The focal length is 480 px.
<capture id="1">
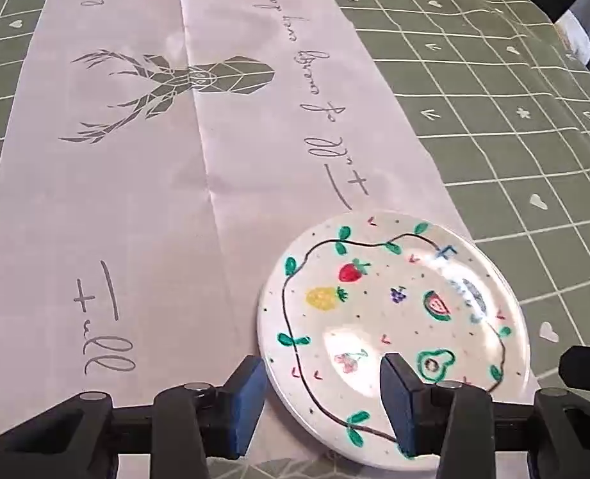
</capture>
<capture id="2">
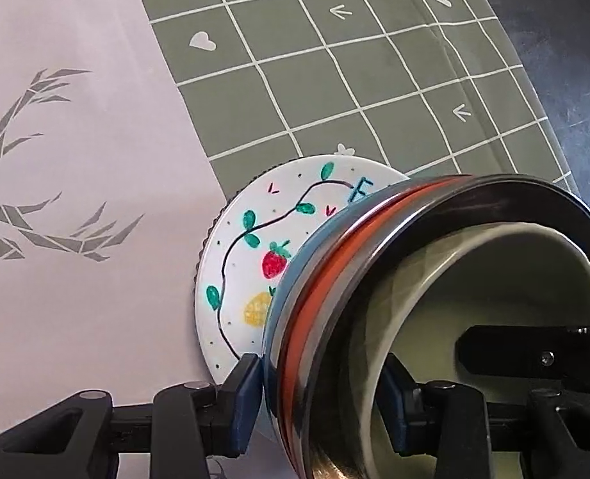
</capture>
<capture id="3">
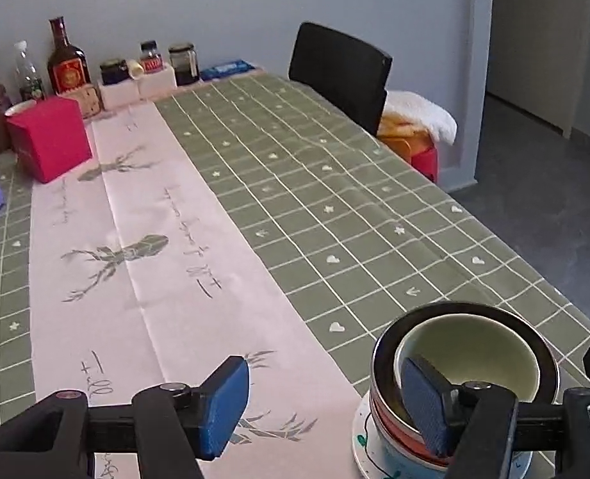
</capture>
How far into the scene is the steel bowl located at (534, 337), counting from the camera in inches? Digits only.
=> 12.0
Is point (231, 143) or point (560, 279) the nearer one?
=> point (231, 143)
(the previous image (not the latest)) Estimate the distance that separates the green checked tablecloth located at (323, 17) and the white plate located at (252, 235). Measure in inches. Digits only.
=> 6.4
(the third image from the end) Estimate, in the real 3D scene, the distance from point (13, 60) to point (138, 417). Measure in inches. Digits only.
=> 14.9
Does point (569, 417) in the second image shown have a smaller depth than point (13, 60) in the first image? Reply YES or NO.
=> YES
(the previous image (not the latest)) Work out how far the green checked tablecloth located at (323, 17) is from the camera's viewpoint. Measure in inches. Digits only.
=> 11.4
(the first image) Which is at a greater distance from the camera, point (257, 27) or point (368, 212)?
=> point (257, 27)
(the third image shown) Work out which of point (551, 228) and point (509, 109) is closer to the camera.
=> point (551, 228)
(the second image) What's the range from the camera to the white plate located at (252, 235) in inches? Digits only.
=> 8.7
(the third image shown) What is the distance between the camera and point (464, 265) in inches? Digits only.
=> 21.5
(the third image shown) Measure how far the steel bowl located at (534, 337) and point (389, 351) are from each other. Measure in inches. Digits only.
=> 4.2
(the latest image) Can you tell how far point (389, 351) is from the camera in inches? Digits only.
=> 12.2
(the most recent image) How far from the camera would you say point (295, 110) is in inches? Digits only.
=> 37.3
